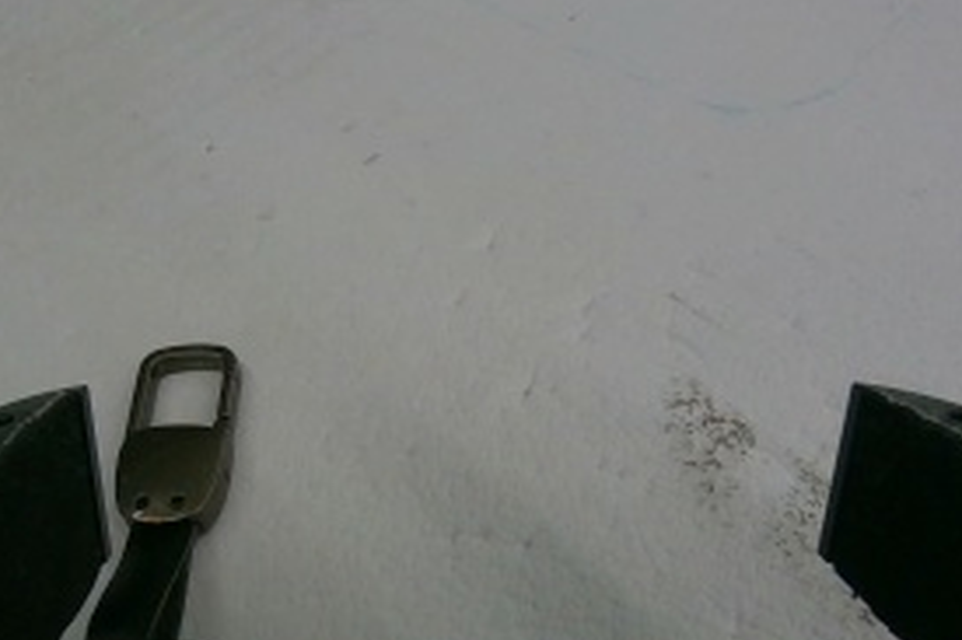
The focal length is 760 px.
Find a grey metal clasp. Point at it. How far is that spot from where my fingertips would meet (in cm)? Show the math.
Where the fingertips would meet: pixel (440, 428), depth ≈ 11.2 cm
Grey metal clasp: pixel (173, 480), depth ≈ 14.1 cm
Forward = object depth - fingertip depth = 14.1 - 11.2 = 2.9 cm
Right of the fingertips ≈ -4.7 cm
Down from the fingertips ≈ 1.2 cm
Total distance = √(forward² + right² + down²) = √(2.9² + (-4.7)² + 1.2²) = 5.7 cm
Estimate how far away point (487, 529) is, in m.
0.143
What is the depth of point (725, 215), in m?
0.185
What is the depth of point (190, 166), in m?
0.201
